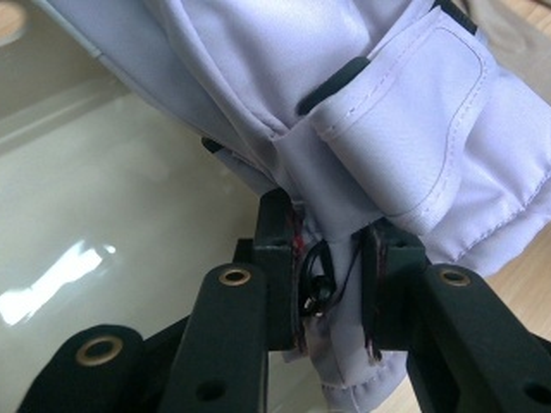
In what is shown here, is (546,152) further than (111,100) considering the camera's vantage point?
No

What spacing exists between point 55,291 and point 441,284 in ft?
0.71

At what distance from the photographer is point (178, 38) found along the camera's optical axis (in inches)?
3.40

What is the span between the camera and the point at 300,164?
8.6 centimetres

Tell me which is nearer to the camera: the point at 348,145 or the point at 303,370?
the point at 348,145

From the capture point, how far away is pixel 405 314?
8.0 centimetres

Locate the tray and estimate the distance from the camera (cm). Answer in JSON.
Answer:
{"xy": [52, 240], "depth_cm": 22.6}

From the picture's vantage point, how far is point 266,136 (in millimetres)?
89

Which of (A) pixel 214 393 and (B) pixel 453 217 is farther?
(B) pixel 453 217

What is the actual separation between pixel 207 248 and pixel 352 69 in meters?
0.17

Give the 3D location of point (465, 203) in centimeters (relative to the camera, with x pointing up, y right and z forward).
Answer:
(0.1, 5.1, 9.9)

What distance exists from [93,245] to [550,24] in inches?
18.94

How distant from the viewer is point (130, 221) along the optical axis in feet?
0.78

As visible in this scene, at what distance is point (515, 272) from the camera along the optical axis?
0.882ft

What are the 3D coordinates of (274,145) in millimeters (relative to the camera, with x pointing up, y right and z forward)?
(14, 0, 88)

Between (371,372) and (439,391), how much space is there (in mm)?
34

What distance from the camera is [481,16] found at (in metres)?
0.37

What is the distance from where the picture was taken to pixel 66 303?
0.21 m
